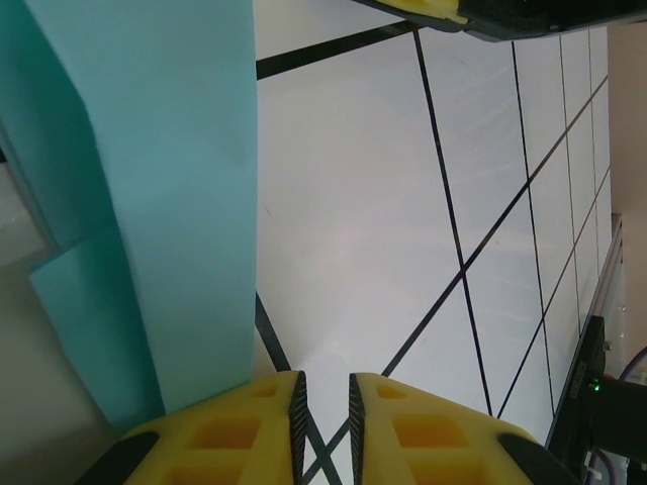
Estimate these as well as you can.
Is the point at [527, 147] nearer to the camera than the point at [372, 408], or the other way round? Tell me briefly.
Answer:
It's the point at [372, 408].
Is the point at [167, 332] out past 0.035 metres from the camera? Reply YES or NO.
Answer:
YES
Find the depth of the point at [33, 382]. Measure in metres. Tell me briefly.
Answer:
It's 0.062 metres away.
